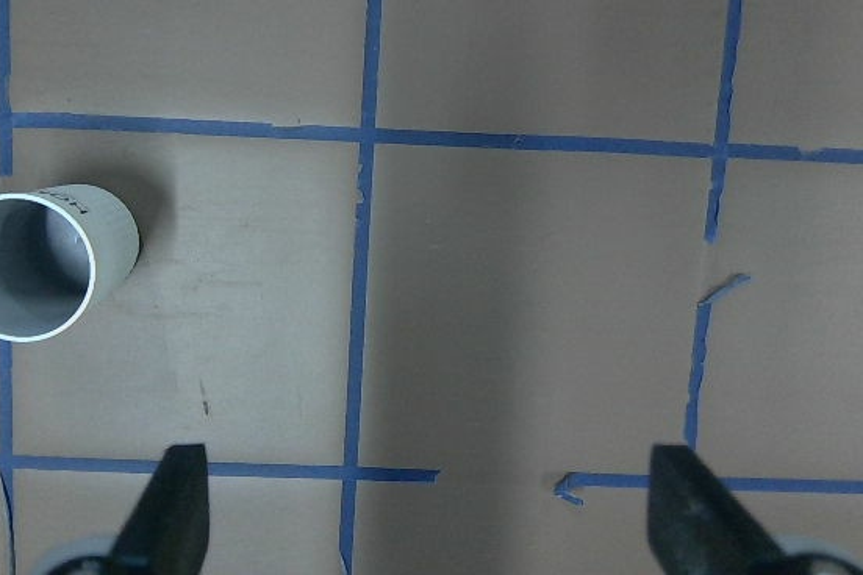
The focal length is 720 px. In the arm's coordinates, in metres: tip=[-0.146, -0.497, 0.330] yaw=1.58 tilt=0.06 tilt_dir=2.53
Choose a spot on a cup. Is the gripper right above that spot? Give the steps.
Cup: at (27, 258)
Spot straight below the gripper: (372, 254)
Gap right in the image ≈ -0.230 m
Gap up in the image ≈ 0.005 m
Image right, in the arm's axes = (cos(yaw), sin(yaw)) = (cos(1.58), sin(1.58)) = (-0.009, 1.000)
Image up, in the arm's axes = (-sin(yaw), cos(yaw)) = (-1.000, -0.009)
Move = gap right * image right + gap up * image up = -0.230 * (-0.009, 1.000) + 0.005 * (-1.000, -0.009) = (-0.003, -0.230) m
Goal = tip + move = (-0.146, -0.497) + (-0.003, -0.230) = (-0.149, -0.727) m
Distance to move = sqrt((-0.003)^2 + (-0.230)^2) = 0.230 m
Lined up (within 0.02 m)? 0.230 >= 0.02, so no
